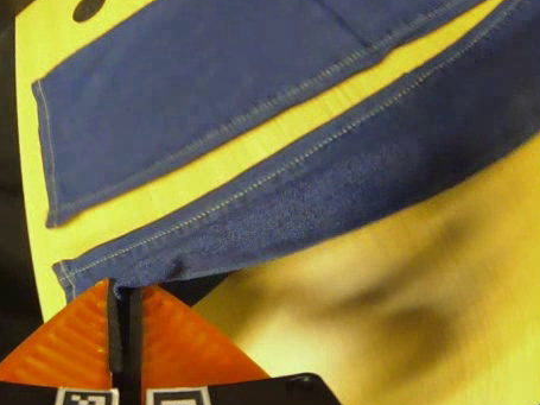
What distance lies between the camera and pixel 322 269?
0.223 meters

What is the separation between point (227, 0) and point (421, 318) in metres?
0.314

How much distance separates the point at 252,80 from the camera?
263mm

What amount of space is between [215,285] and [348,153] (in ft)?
0.395

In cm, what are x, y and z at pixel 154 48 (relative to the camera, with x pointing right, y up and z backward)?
(-9.8, 15.7, -30.3)

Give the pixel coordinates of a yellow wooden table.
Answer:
(512, 269)

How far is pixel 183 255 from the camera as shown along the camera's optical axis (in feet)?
0.808

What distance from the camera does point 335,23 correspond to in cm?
25.2

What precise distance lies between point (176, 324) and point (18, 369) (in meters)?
0.049

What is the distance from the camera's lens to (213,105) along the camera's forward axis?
0.876 ft

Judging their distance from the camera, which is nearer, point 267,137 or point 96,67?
point 267,137

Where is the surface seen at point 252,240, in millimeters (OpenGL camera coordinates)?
(-10, -27, -237)

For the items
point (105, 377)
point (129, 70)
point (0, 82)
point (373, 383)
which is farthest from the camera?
point (0, 82)

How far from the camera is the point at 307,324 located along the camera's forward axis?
217 millimetres

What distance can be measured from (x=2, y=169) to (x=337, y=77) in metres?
0.735

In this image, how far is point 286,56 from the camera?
258 mm

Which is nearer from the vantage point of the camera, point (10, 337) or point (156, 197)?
point (156, 197)

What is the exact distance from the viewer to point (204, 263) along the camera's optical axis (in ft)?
0.790
